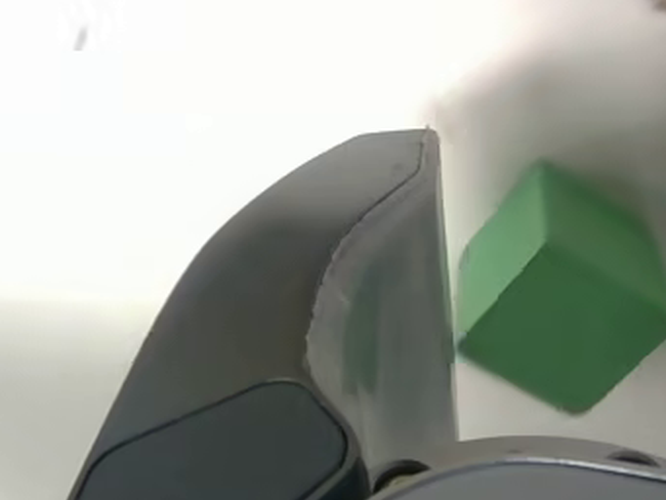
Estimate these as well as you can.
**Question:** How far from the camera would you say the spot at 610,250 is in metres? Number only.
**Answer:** 0.177

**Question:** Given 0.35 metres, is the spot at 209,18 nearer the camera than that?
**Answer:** yes

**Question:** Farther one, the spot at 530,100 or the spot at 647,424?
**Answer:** spot at 647,424

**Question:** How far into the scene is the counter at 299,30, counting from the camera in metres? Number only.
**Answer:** 0.189

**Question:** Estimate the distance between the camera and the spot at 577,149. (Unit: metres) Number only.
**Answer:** 0.192

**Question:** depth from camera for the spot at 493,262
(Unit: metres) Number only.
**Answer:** 0.189

